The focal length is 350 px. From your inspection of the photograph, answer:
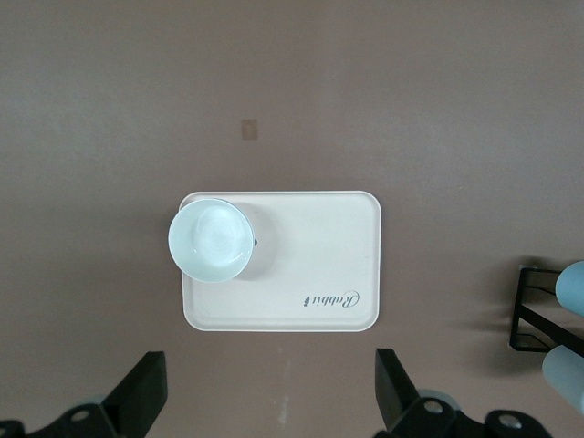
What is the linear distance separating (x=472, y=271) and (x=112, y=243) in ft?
1.852

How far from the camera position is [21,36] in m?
0.520

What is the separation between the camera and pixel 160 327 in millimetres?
572

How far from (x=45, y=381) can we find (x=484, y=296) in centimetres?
73.5

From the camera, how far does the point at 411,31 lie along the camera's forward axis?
0.502 m

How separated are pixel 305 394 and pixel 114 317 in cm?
33.7

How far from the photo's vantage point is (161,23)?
51.1cm

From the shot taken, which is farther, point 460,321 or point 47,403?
point 47,403

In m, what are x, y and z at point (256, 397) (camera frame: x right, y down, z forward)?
(-0.063, 0.289, 0.582)

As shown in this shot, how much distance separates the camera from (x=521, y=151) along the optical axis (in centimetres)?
51.9

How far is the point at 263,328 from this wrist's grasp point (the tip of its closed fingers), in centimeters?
41.6

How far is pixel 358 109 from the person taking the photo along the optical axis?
518 millimetres

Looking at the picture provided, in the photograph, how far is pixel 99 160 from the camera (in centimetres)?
54.0

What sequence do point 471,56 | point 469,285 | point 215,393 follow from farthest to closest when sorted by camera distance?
point 215,393, point 469,285, point 471,56

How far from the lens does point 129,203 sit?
0.547m

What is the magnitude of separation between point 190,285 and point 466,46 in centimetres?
54.5

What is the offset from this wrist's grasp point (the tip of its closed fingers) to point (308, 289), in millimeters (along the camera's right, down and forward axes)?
(32, 42, 390)

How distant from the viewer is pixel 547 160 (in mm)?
520

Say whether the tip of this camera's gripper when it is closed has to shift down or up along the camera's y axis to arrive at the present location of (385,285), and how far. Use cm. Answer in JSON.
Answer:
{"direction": "down", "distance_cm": 3.5}

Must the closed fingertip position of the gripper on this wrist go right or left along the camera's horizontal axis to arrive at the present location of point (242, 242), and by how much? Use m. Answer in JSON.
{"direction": "left", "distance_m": 0.068}

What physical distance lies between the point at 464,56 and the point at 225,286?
0.493 metres

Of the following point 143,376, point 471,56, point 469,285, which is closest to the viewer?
point 143,376

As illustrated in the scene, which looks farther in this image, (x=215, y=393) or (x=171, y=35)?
(x=215, y=393)

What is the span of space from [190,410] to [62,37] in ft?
2.019

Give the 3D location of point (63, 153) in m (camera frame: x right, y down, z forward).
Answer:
(-0.357, -0.107, 0.540)

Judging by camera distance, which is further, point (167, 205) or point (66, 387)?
point (66, 387)

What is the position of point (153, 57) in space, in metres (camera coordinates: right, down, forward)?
(-0.208, -0.244, 0.518)
